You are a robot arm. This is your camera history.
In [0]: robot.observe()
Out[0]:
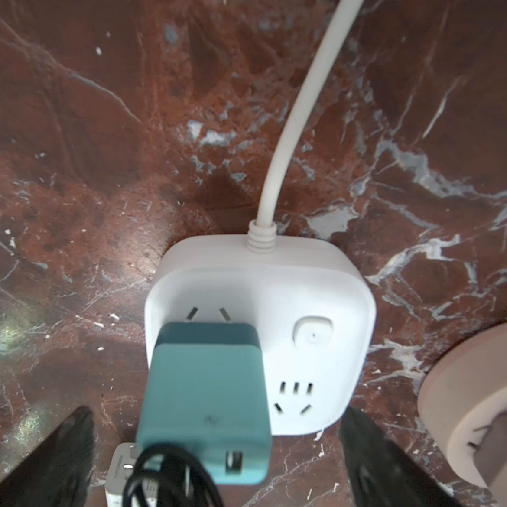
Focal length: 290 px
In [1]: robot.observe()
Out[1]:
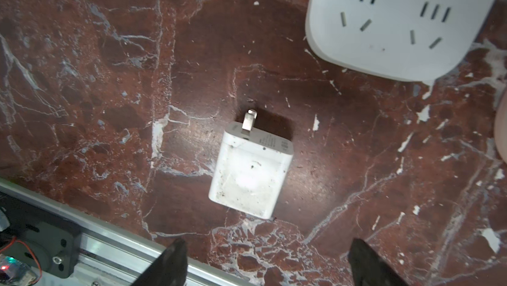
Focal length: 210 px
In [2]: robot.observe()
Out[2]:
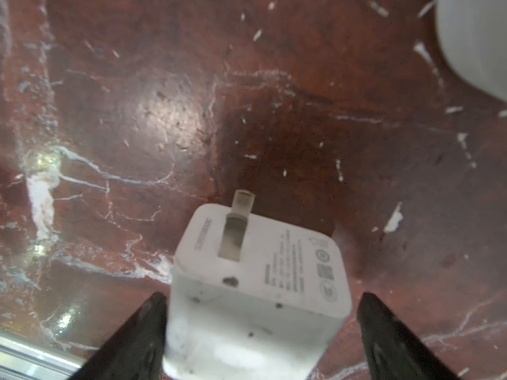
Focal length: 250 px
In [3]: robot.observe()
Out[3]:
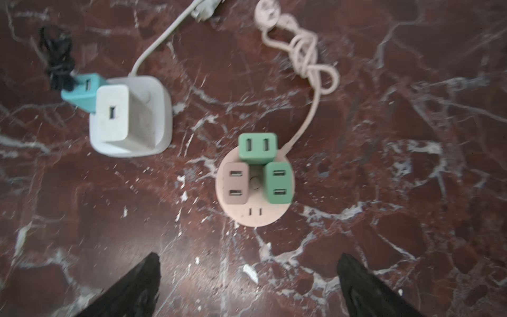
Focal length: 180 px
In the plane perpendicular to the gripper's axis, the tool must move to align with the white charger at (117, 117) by 5.0 inches left and 1.7 inches up.
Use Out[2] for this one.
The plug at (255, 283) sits 1.1 inches from the gripper's fingertips.
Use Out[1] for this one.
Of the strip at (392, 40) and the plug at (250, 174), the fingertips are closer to the plug.
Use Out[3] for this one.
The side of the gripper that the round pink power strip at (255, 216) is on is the right.
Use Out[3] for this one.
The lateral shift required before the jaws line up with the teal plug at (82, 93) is 6.9 inches left.
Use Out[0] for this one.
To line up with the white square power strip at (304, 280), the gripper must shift right.
